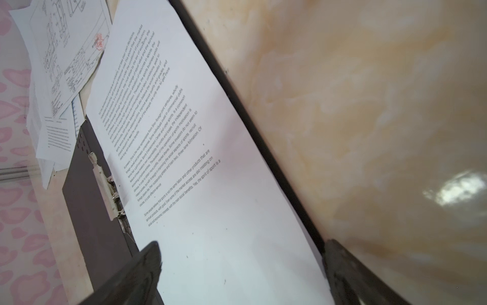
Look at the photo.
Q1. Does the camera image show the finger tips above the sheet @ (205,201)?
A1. no

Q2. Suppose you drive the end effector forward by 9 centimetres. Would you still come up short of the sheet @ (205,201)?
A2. no

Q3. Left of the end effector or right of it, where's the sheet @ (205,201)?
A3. left

